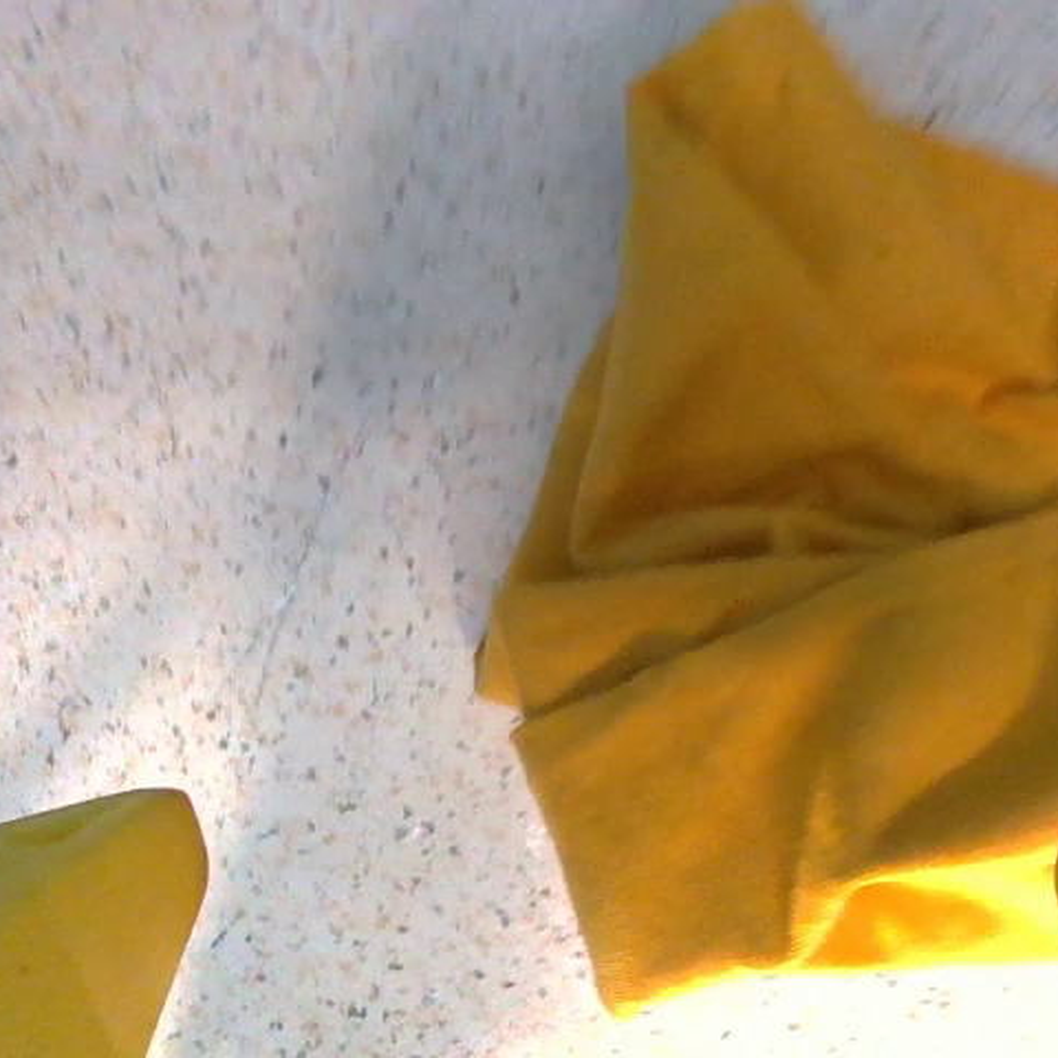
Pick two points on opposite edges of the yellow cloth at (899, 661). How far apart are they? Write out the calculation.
Actual size ≈ 18.0 cm
Edges: (899, 124), (899, 964)
Size in the image = 964 - 124 = 840 px
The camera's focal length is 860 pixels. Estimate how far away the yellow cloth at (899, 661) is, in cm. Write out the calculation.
Distance = focal length * actual size / size in the image = 860 * 18.0 / 840 = 18.4 cm
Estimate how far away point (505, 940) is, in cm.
22.0
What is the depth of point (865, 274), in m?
0.181
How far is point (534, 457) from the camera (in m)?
0.208
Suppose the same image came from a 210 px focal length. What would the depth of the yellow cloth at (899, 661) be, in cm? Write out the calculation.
Distance = focal length * actual size / size in the image = 210 * 18.0 / 840 = 4.5 cm
